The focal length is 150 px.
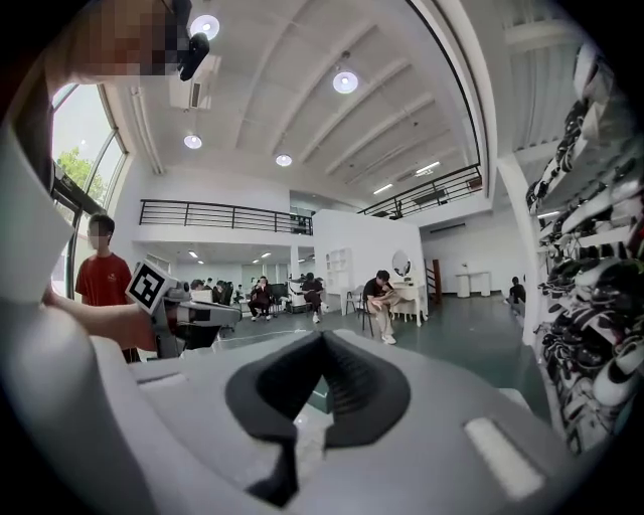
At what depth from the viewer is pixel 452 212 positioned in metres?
3.488

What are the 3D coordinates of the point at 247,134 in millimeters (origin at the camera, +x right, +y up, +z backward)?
(-2868, 4655, -4518)

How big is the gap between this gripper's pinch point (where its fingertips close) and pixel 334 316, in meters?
4.347

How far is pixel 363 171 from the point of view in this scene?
6.771m

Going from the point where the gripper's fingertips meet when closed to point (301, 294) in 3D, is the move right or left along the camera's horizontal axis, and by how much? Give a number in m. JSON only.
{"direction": "left", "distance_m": 0.636}

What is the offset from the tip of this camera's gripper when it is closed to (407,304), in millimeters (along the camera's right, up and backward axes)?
(1885, -1018, -2918)

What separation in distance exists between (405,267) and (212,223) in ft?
19.541

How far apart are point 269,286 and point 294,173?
200.22 inches

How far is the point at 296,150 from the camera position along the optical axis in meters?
5.829

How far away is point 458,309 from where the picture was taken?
294.9cm

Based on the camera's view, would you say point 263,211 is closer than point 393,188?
Yes

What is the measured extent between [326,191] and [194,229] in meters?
5.786

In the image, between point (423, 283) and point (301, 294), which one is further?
point (301, 294)

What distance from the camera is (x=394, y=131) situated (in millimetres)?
4608

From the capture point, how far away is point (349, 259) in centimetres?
450.4

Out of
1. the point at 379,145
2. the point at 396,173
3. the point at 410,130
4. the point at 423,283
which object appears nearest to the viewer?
the point at 423,283

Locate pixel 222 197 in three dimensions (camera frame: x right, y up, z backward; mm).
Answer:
(-3627, 2135, -4768)

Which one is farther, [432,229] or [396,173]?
[396,173]

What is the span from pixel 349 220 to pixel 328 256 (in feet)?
4.708

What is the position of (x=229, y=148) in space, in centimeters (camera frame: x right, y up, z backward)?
(-373.4, 436.5, -481.7)

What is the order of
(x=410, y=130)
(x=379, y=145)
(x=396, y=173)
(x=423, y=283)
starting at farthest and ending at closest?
(x=396, y=173)
(x=379, y=145)
(x=410, y=130)
(x=423, y=283)

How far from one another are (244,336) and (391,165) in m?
8.730

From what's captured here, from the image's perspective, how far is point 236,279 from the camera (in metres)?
6.934

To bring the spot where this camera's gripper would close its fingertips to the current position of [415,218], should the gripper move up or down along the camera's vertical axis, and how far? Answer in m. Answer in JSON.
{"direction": "up", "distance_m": 1.263}

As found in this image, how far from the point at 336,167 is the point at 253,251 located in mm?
5391

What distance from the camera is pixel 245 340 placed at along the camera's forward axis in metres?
2.546

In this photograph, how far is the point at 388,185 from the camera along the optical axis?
7.333 metres
